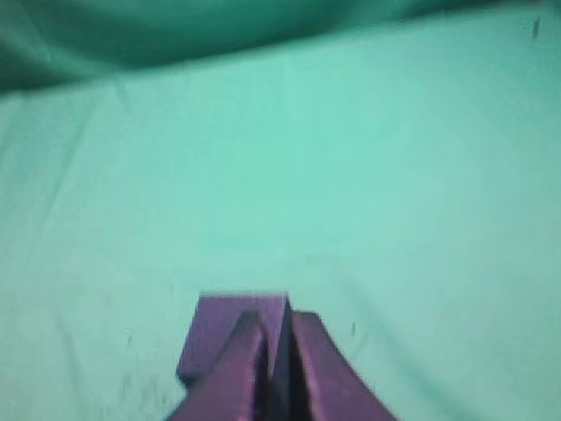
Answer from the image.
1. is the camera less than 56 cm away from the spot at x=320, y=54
No
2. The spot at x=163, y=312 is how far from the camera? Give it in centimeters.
Roughly 44.5 cm
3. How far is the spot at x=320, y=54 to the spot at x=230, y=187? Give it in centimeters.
Roughly 25.9 cm
